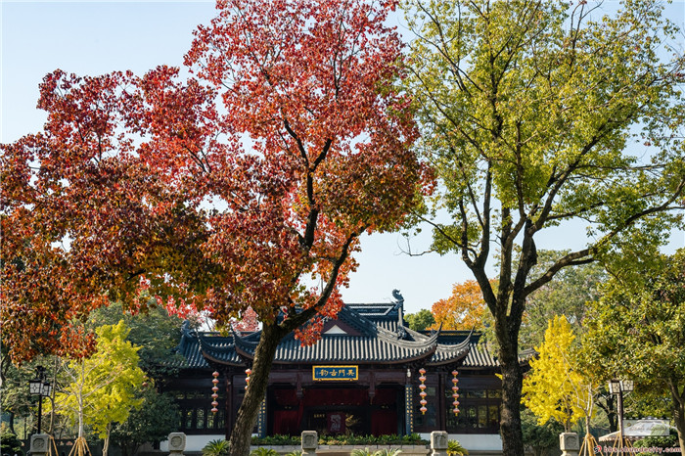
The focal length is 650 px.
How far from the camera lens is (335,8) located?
35.5 feet

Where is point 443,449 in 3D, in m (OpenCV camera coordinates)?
(2.88, 6.30, 18.41)

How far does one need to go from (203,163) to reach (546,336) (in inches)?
724

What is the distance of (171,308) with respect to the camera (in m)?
11.7

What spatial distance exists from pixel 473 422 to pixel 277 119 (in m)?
22.1

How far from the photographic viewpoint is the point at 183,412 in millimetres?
28969

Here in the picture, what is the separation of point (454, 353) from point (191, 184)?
1973cm

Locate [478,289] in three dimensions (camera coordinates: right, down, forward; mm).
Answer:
(8786, 3965, 41969)

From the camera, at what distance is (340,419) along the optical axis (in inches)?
1152

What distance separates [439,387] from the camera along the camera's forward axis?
90.4 feet

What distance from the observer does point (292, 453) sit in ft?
69.7

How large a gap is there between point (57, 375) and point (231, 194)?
54.8 ft

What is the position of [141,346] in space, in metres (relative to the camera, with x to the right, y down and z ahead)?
(-7.57, 4.48, 24.38)

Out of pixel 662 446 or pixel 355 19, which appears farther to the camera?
pixel 662 446

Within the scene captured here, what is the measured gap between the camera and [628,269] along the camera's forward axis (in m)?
12.4

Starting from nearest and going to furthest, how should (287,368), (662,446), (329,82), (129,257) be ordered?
1. (129,257)
2. (329,82)
3. (662,446)
4. (287,368)

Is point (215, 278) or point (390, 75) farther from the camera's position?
point (390, 75)

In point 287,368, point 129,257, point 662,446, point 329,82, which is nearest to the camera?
point 129,257

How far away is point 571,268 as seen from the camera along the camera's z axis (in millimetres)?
39531

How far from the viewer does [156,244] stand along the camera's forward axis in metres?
8.90

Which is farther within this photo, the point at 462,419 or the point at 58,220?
the point at 462,419

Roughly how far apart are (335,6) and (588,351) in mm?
12419

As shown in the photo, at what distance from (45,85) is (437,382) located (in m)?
21.8
